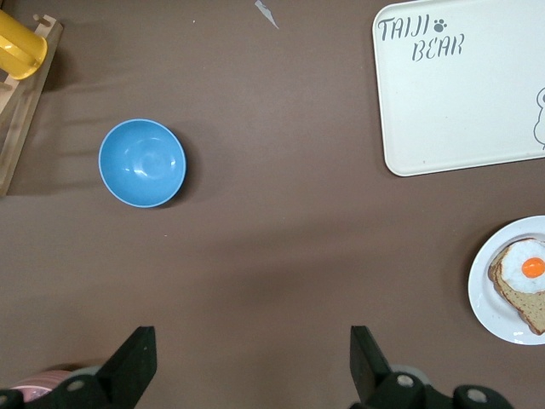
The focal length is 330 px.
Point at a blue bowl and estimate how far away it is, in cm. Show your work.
Pixel: (140, 155)
Opposite edges: (142, 118), (142, 207)
Apparent span = 207 - 118 = 89 px
Physical span ~ 14.1 cm
Depth = focal length * physical span / apparent span = 330 * 14.1 / 89 = 52.3 cm
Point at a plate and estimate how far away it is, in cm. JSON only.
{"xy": [500, 319], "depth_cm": 55.5}
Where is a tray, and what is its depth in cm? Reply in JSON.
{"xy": [461, 63], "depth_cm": 51.7}
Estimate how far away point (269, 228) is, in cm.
56.3
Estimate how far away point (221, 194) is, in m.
0.558
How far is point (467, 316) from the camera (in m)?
0.576
